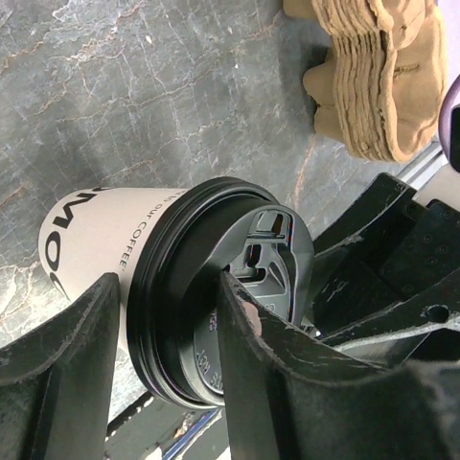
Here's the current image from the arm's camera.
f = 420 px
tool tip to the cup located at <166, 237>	18 mm.
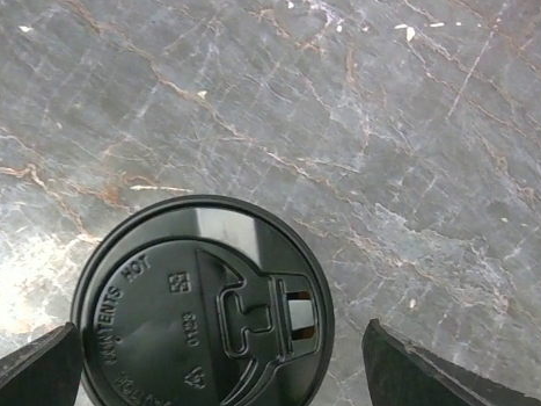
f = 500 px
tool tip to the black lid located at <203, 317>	12 mm.
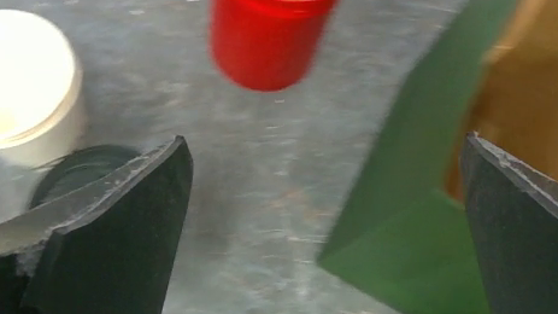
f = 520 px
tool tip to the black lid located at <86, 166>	228 mm.
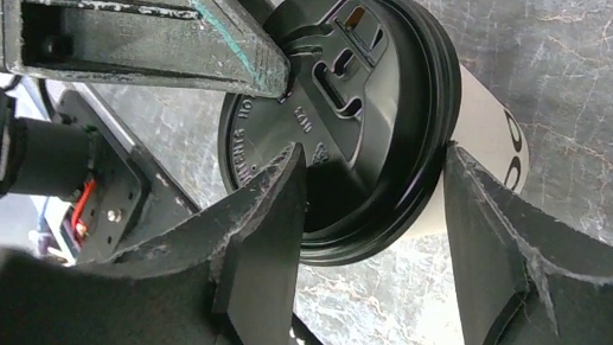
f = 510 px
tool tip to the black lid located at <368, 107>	16 mm.
